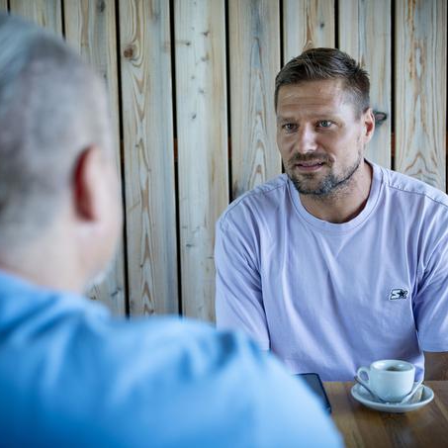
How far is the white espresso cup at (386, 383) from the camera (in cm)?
120.8
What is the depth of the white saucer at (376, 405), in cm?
119.8
